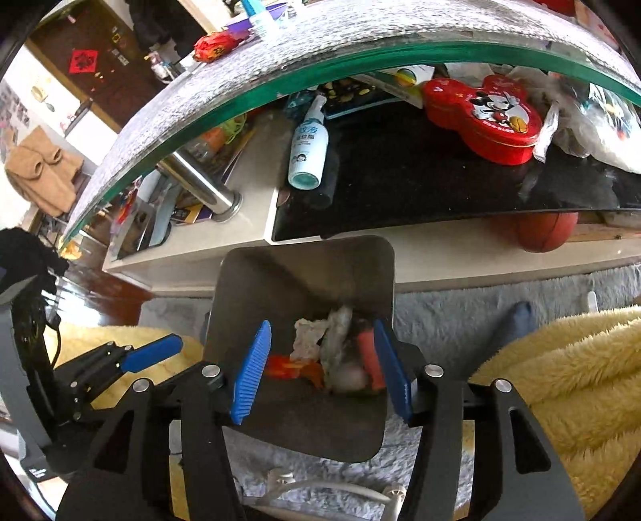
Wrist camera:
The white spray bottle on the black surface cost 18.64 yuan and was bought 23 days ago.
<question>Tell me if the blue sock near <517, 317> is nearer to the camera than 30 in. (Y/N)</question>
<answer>Y</answer>
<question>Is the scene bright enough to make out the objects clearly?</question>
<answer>Yes, it's well lit</answer>
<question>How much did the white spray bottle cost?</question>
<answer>The white spray bottle cost 18.64 yuan.</answer>
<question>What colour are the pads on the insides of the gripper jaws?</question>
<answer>Blue</answer>
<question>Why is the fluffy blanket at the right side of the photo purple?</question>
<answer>It's yellow, not purple</answer>
